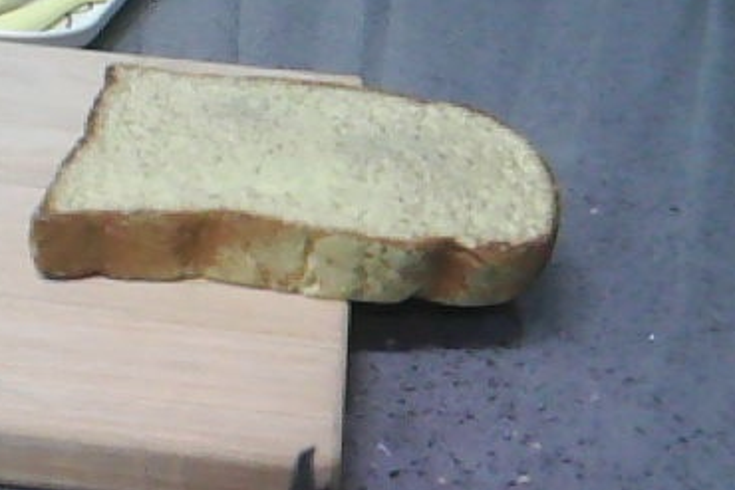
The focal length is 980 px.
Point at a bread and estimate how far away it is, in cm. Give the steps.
Location: (332, 191)
Edge pixels: (60, 168), (557, 207)
Apparent size = √((557 − 60)² + (207 − 168)²) = 499 px
True size ≈ 14.1 cm
Depth = focal length × true size / apparent size = 980 × 14.1 / 499 = 27.7 cm
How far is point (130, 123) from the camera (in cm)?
30.5
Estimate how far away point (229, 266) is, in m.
0.258
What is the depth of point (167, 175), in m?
0.273
